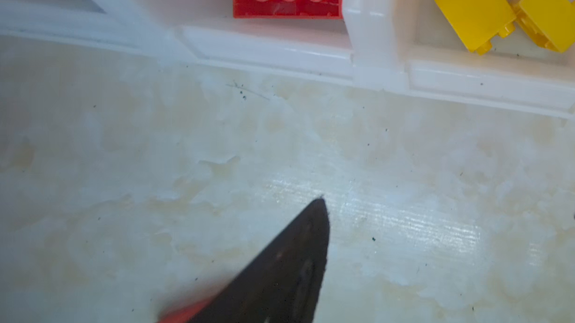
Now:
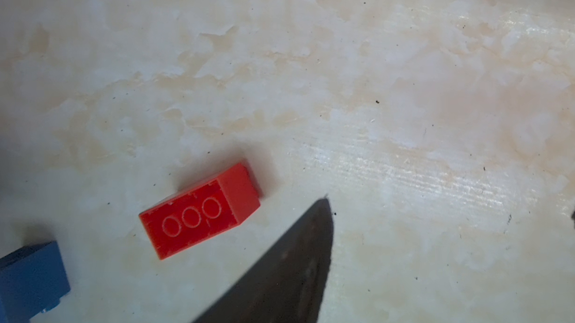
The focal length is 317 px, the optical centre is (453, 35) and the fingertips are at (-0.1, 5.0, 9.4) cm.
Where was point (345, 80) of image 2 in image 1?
[343, 217]
